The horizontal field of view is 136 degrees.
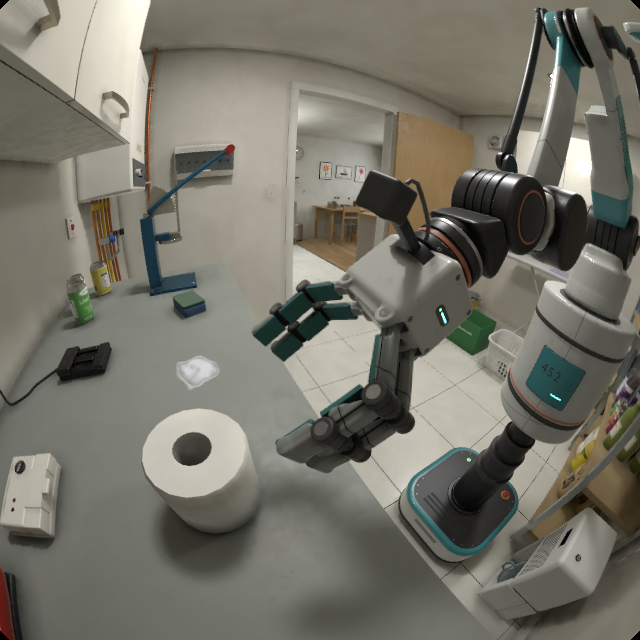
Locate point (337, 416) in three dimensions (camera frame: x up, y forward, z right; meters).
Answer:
(-0.051, 0.136, 0.009)

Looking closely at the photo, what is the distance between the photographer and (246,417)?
372 mm

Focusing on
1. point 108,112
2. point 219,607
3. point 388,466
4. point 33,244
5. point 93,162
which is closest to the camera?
point 219,607

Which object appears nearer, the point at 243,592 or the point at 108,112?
the point at 243,592

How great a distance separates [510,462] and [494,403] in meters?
1.147

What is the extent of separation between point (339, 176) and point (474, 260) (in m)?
6.207

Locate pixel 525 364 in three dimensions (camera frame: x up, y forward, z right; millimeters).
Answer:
(-111, 527, 511)

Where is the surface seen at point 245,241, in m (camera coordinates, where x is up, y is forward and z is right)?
(0.609, 1.973, -0.578)

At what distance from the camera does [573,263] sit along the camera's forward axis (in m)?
0.203

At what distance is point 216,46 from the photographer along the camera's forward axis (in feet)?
3.565

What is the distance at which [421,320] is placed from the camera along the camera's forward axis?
160mm

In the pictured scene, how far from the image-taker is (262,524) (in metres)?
0.231

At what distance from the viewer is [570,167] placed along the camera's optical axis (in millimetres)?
1241

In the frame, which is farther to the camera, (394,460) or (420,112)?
(420,112)

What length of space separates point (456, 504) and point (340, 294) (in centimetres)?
109.2

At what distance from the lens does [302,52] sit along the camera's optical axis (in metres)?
1.314

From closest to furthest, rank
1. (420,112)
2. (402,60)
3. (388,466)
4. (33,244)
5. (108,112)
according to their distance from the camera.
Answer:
1. (108,112)
2. (33,244)
3. (388,466)
4. (402,60)
5. (420,112)

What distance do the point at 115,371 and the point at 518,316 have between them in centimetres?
317.4

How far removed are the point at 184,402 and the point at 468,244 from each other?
432 mm

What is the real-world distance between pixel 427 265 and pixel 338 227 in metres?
6.337

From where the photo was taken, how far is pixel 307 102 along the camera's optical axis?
8.588 ft

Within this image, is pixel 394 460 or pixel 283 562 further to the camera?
pixel 394 460

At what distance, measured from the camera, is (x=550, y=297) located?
0.450m
